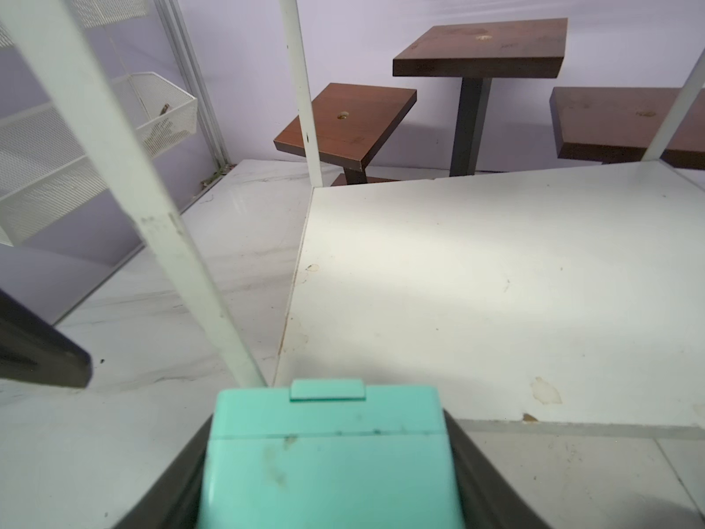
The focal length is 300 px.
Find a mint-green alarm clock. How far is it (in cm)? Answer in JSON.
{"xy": [327, 453], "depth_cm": 7.0}
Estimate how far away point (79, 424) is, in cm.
32.7
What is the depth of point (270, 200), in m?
0.609
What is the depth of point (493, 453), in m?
0.257
